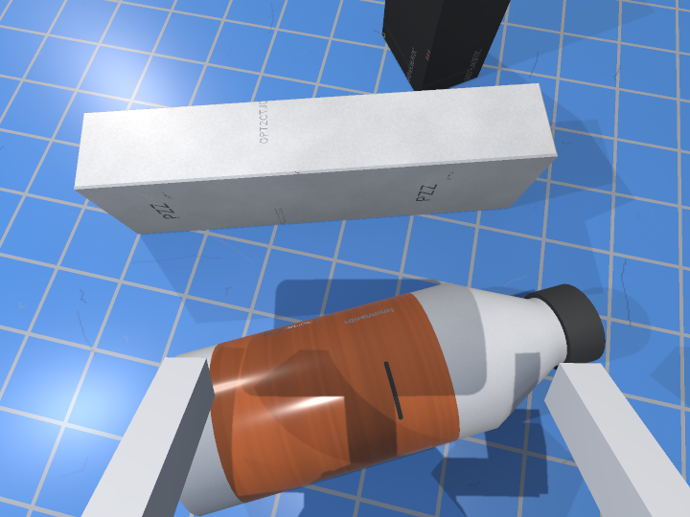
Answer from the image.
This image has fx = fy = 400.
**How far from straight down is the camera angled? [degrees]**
17

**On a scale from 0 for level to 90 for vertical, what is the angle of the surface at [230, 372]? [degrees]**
30

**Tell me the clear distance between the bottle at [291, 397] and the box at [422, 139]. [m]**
0.04

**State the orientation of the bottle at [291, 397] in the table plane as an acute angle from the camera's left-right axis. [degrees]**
15

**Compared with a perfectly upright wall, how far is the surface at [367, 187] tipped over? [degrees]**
0

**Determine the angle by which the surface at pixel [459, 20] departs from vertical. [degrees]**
0

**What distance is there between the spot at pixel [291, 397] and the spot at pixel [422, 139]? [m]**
0.10

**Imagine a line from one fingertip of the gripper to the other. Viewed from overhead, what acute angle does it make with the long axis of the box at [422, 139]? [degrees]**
5

